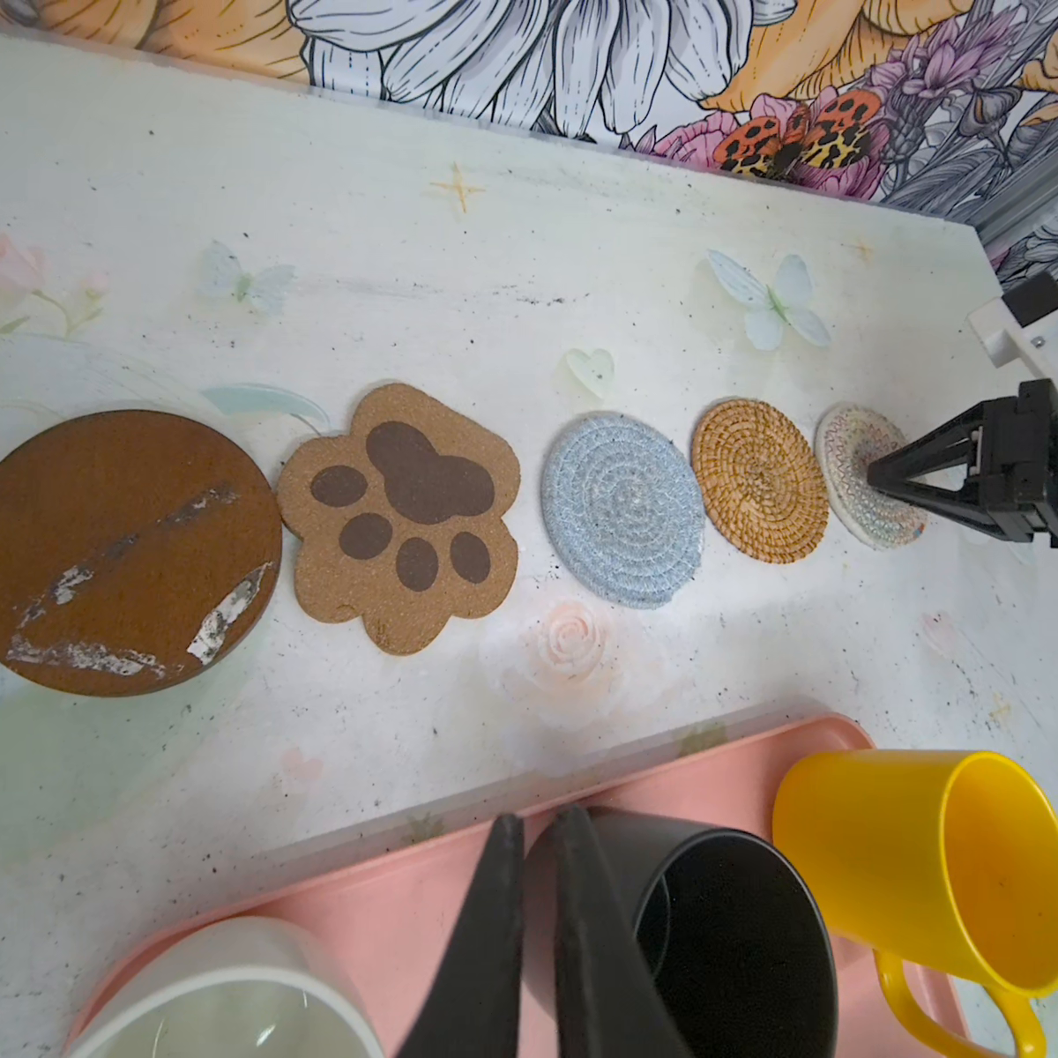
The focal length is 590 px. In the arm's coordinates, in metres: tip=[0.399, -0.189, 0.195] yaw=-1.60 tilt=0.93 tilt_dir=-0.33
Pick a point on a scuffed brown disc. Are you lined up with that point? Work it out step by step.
Scuffed brown disc: at (120, 531)
Where the gripper would land, going straight down: (378, 810)
Error right in the image: about -0.111 m
Error up in the image: about 0.097 m
Image right, in the arm's axes = (cos(yaw), sin(yaw)) = (cos(-1.60), sin(-1.60)) = (-0.029, -1.000)
Image up, in the arm's axes = (-sin(yaw), cos(yaw)) = (1.000, -0.029)
Move = error right * image right + error up * image up = -0.111 * (-0.029, -1.000) + 0.097 * (1.000, -0.029) = (0.100, 0.108) m
New position = tip + move = (0.399, -0.189) + (0.100, 0.108) = (0.499, -0.081) m
Distance to move = sqrt(0.100^2 + 0.108^2) = 0.147 m
Lined up (within 0.02 m)? 0.147 >= 0.02, so no
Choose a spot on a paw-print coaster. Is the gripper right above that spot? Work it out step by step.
Paw-print coaster: at (397, 497)
Where the gripper would land, going straight down: (378, 810)
Error right in the image: about -0.005 m, after correcting for the viewing angle (in raw pixels, the point is right of the landing spot)
Error up in the image: about 0.129 m
Image right, in the arm's axes = (cos(yaw), sin(yaw)) = (cos(-1.60), sin(-1.60)) = (-0.029, -1.000)
Image up, in the arm's axes = (-sin(yaw), cos(yaw)) = (1.000, -0.029)
Move = error right * image right + error up * image up = -0.005 * (-0.029, -1.000) + 0.129 * (1.000, -0.029) = (0.129, 0.001) m
New position = tip + move = (0.399, -0.189) + (0.129, 0.001) = (0.528, -0.188) m
Distance to move = sqrt(0.129^2 + 0.001^2) = 0.129 m
Lined up (within 0.02 m)? 0.129 >= 0.02, so no
